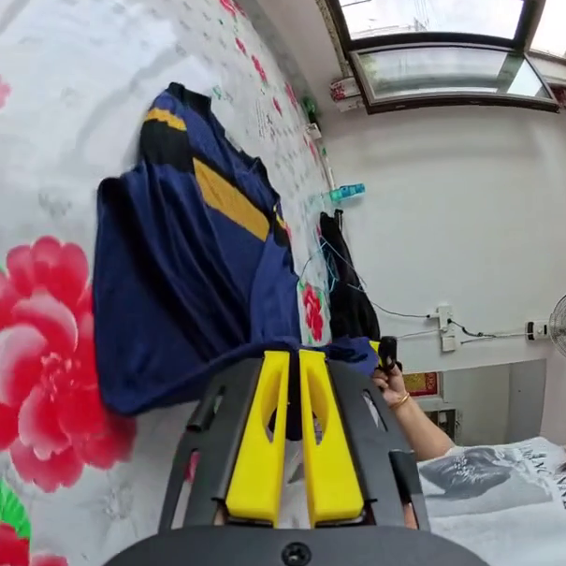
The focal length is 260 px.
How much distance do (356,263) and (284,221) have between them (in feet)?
3.857

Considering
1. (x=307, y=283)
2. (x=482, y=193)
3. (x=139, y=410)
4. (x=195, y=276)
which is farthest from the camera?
(x=482, y=193)

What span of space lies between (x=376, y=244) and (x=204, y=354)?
1.739 m

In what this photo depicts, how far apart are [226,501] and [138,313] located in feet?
0.854

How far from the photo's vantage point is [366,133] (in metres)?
1.901

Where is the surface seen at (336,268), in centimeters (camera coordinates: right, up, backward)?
(24.7, 7.1, -123.4)

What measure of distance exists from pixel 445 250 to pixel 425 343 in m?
0.674

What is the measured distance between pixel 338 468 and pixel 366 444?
1.2 centimetres

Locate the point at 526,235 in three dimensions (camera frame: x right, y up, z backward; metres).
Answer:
(1.683, 0.464, -1.387)

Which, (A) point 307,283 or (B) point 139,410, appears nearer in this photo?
(B) point 139,410

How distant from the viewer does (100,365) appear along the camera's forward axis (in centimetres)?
20.8

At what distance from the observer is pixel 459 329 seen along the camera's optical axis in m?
1.538

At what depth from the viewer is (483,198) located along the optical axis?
1.531 metres

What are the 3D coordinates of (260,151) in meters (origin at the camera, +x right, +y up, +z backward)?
(-0.072, 0.406, -0.777)

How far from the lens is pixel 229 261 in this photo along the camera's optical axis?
0.474 meters

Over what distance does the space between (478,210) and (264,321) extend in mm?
1834

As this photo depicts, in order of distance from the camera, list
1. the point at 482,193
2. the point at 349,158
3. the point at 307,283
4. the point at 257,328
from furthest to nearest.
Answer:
the point at 349,158 > the point at 482,193 > the point at 307,283 > the point at 257,328

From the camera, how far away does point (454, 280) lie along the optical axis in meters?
1.590

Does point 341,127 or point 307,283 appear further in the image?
point 341,127

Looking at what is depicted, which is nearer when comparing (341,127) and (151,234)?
(151,234)

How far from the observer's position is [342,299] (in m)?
1.128

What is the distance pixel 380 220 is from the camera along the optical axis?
6.064ft

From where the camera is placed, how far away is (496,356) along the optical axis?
4.600 feet
